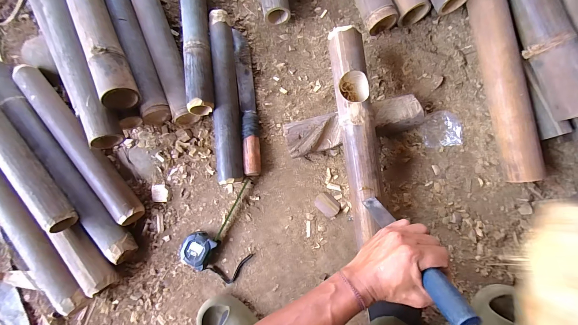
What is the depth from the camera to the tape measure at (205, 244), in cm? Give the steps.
Opposite edges: (179, 252), (250, 180)
Real span across the view ≈ 21.5 cm
Apparent span = √((250 - 179)² + (252 - 180)²) = 101 px
Focal length ≈ 250 px
Depth = focal length · real span / apparent span = 250 · 21.5 / 101 = 53.2 cm
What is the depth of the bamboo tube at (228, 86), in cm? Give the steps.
Opposite edges: (219, 8), (230, 183)
Real span across the view ≈ 38.7 cm
Apparent span = √((230 - 219)² + (183 - 8)²) = 175 px
Depth = focal length · real span / apparent span = 250 · 38.7 / 175 = 55.3 cm
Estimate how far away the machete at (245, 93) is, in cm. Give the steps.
Opposite edges: (240, 32), (252, 175)
Real span across the view ≈ 32.2 cm
Apparent span = √((252 - 240)² + (175 - 32)²) = 144 px
Depth = focal length · real span / apparent span = 250 · 32.2 / 144 = 55.9 cm
